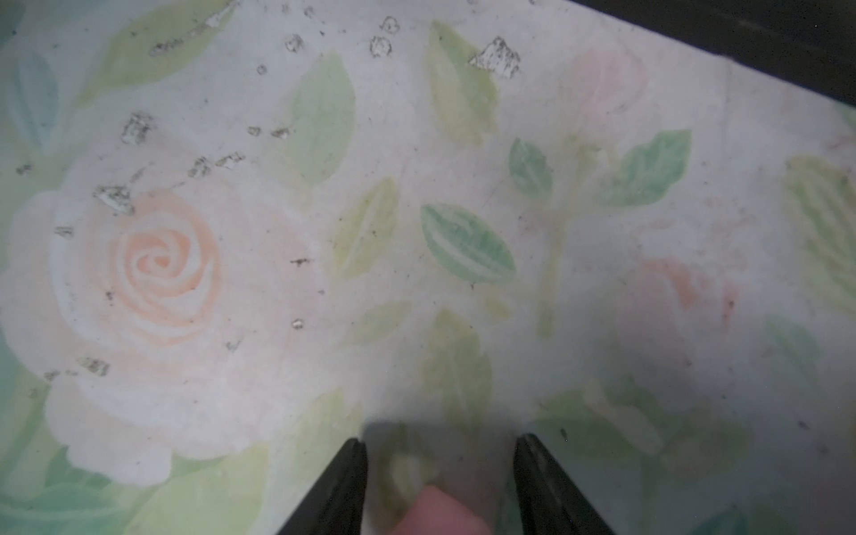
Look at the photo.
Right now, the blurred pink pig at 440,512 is 19 mm from the gripper tips.
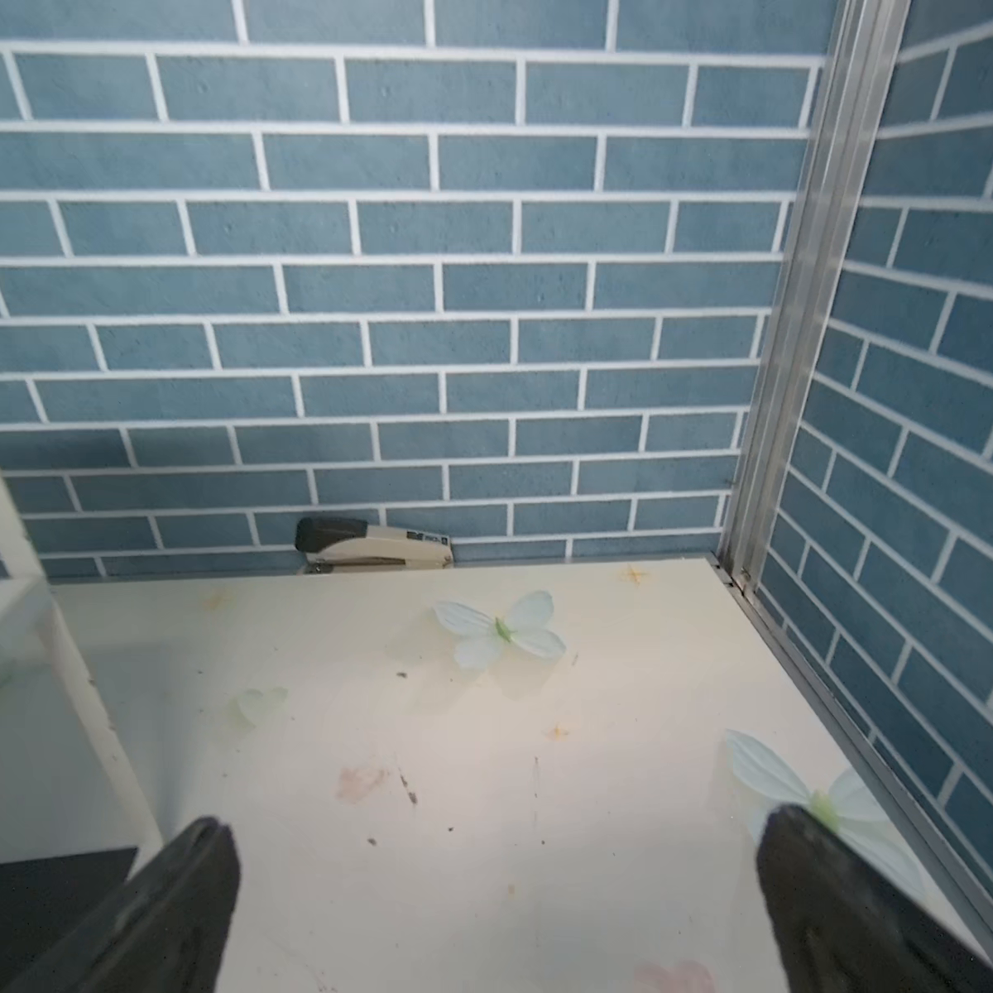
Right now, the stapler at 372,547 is 434 mm from the gripper tips.
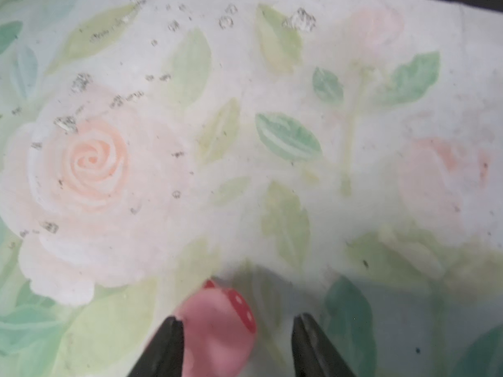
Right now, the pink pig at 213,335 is 14 mm from the gripper tips.
